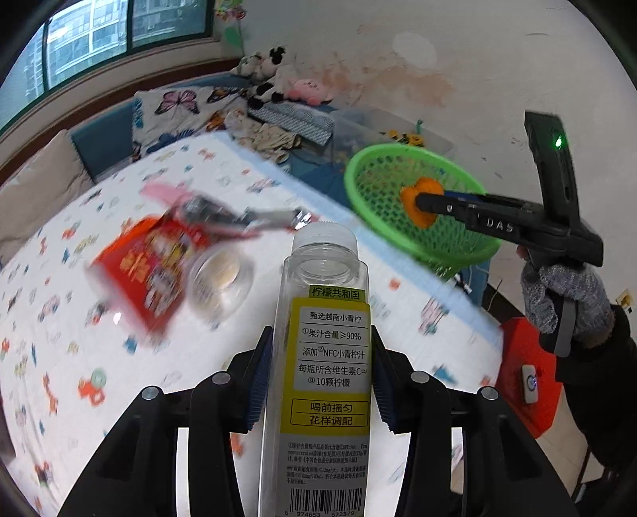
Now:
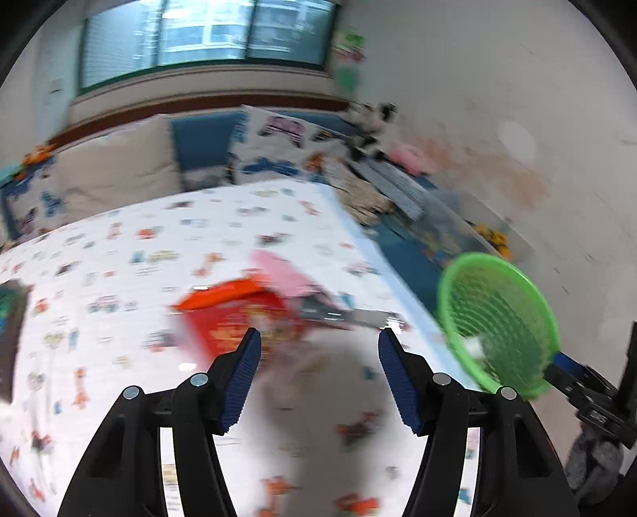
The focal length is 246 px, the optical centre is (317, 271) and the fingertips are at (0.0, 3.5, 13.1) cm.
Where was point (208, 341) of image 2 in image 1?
[120, 278]
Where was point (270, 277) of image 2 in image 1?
[164, 204]
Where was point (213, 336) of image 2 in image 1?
[122, 269]
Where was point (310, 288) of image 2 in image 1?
[194, 196]
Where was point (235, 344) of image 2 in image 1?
[141, 269]
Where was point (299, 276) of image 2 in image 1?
[188, 194]
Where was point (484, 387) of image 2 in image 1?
[414, 254]
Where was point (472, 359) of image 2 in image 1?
[393, 229]
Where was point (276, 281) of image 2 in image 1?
[168, 204]
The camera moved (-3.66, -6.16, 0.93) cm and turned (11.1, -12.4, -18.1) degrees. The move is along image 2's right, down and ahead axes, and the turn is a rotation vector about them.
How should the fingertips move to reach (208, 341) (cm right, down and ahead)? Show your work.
In image 1: (120, 278)
Lens distortion: too large to triangulate
Estimated depth ≈ 15.6 cm
Right of the camera ≈ -7.7 cm
Down from the camera ≈ 5.0 cm
Offset = (right, down, depth) − fingertips = (-7.7, 5.0, 15.6) − (0.0, 3.5, 13.1) = (-7.7, 1.5, 2.5) cm
Between the fingers? no
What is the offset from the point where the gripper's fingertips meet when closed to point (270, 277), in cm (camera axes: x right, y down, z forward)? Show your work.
In image 1: (164, 204)
Lens distortion: too large to triangulate
Estimated depth ≈ 18.7 cm
Right of the camera = (x − centre x) × depth ÷ focal length = (270 − 317) × 18.7 ÷ 246 = -3.6 cm
Down from the camera = (y − centre y) × depth ÷ focal length = (277 − 271) × 18.7 ÷ 246 = 0.5 cm
Offset = (right, down, depth) − fingertips = (-3.6, 0.5, 18.7) − (0.0, 3.5, 13.1) = (-3.6, -3.0, 5.6) cm
Between the fingers? no
